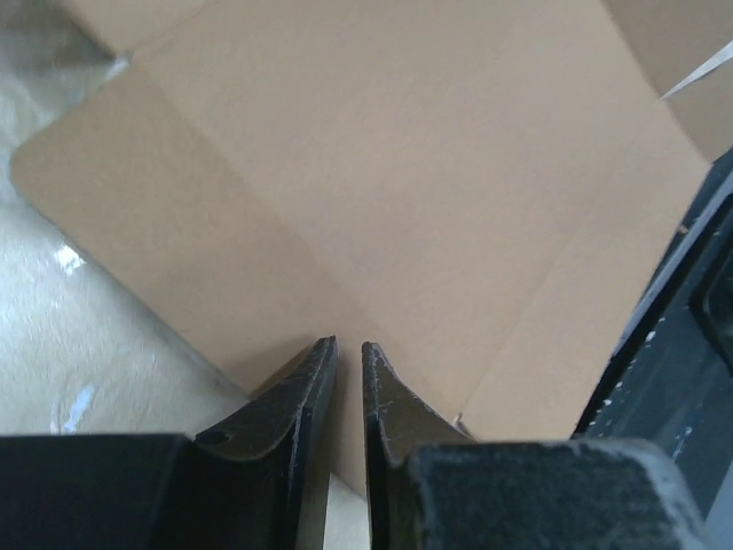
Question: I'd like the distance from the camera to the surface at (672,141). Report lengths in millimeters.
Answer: 293mm.

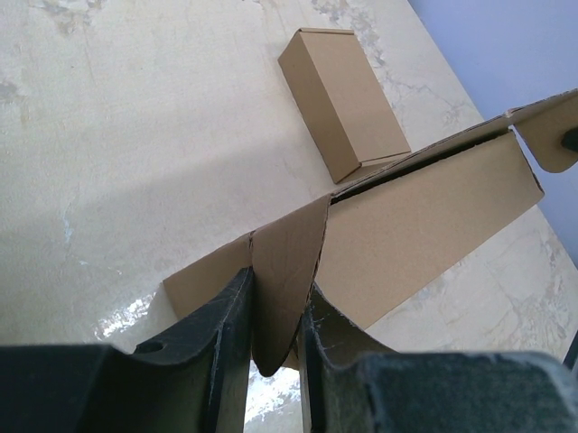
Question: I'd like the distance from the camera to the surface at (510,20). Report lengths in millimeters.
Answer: 595mm.

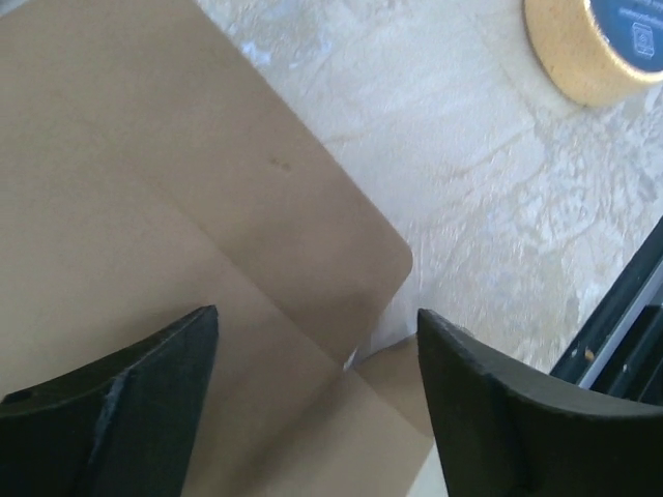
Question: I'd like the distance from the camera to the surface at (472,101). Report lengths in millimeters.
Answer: 229mm.

